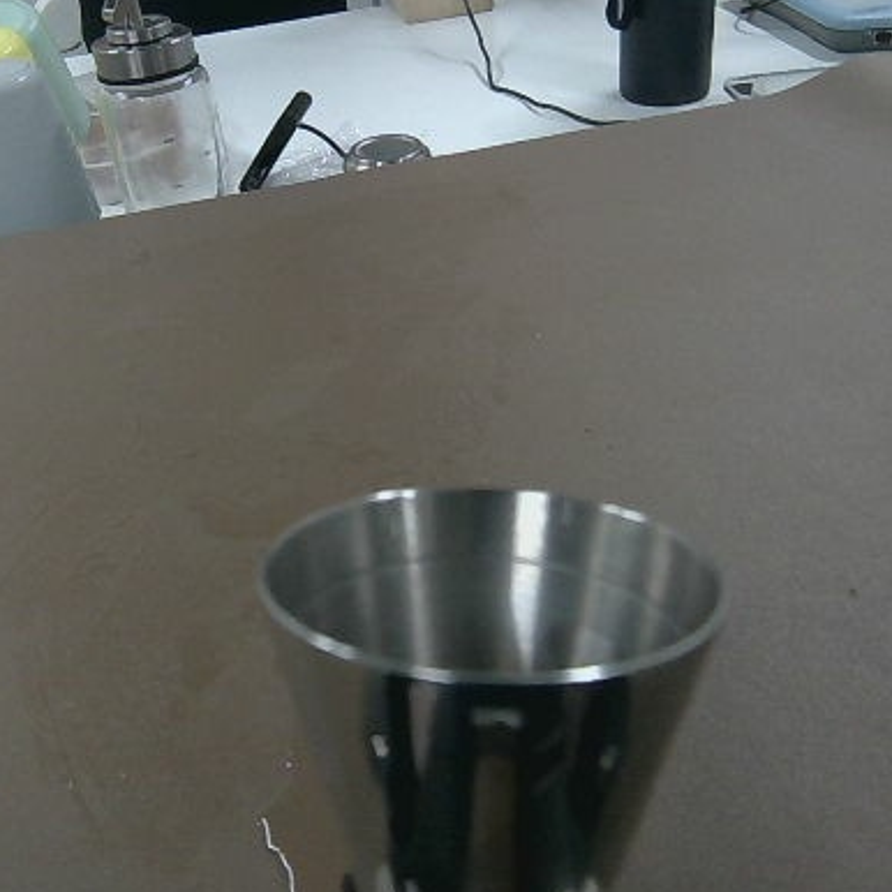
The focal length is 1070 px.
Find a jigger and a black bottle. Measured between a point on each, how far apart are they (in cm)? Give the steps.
Jigger: at (491, 648), depth ≈ 18.4 cm
Black bottle: at (662, 8), depth ≈ 79.5 cm
Gap in the image plane ≈ 36.0 cm
Depth gap = 79.5 − 18.4 = 61.1 cm
Distance = √(gap in the image plane² + depth gap²) = √(36.0² + 61.1²) = 70.9 cm
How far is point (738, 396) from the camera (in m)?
0.341
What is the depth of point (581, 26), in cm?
103.2
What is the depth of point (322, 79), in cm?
97.0
